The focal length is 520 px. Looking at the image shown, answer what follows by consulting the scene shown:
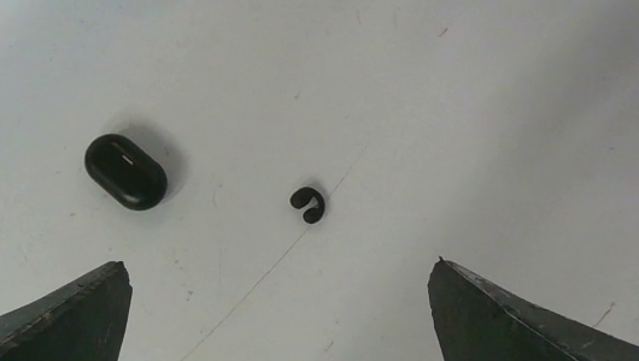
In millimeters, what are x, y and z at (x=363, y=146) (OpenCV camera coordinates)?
(32, -25, 397)

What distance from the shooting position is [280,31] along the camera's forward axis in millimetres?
417

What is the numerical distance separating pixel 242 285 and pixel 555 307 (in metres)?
0.222

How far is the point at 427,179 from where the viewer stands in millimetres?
392

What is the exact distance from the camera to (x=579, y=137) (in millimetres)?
406

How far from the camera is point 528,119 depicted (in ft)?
1.337

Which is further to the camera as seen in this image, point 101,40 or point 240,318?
point 101,40

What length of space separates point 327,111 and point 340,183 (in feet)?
0.189

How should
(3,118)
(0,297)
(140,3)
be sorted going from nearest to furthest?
1. (0,297)
2. (3,118)
3. (140,3)

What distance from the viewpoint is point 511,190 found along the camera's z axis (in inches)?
15.47

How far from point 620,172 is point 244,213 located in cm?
28.0

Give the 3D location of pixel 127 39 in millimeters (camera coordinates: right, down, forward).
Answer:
(-154, -113, 410)

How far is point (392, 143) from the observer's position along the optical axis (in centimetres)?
39.8

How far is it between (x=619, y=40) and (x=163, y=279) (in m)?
0.396

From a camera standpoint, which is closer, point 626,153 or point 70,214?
point 70,214

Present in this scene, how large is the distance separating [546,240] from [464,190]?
0.068 m

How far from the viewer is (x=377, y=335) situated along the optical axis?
363mm

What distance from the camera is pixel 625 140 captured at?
0.407 m

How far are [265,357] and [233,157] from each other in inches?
5.87

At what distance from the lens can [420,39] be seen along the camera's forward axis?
1.380ft

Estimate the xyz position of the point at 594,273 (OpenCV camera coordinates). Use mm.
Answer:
(196, 67, 381)

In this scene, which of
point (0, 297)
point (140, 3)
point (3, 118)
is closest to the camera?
point (0, 297)
